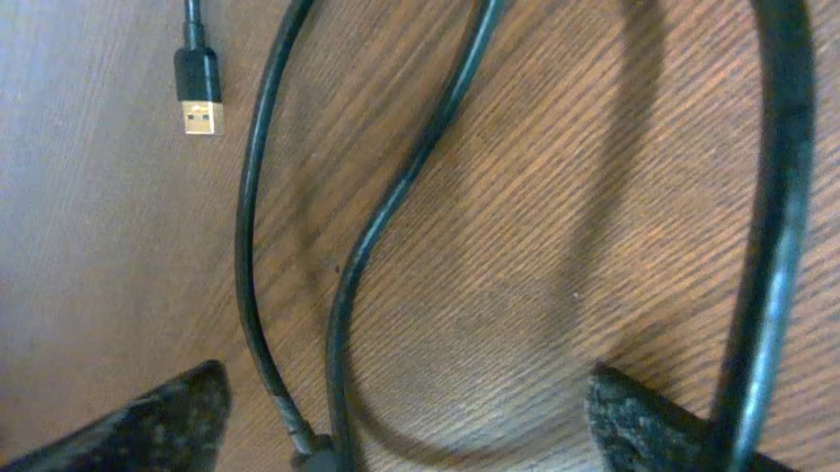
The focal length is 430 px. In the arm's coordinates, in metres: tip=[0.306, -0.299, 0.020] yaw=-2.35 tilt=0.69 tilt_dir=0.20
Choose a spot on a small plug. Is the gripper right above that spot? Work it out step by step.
Small plug: pixel (197, 64)
Spot straight below the gripper: (474, 351)
Gap right in the image ≈ -0.115 m
Gap up in the image ≈ 0.093 m
Image right, in the arm's axes = (cos(yaw), sin(yaw)) = (cos(-2.35), sin(-2.35)) = (-0.703, -0.711)
Image up, in the arm's axes = (-sin(yaw), cos(yaw)) = (0.711, -0.703)
Move = gap right * image right + gap up * image up = -0.115 * (-0.703, -0.711) + 0.093 * (0.711, -0.703) = (0.147, 0.016) m
New position = tip + move = (0.306, -0.299) + (0.147, 0.016) = (0.453, -0.283) m
Distance to move = sqrt(0.147^2 + 0.016^2) = 0.148 m
Lined up (within 0.02 m)? 0.148 >= 0.02, so no
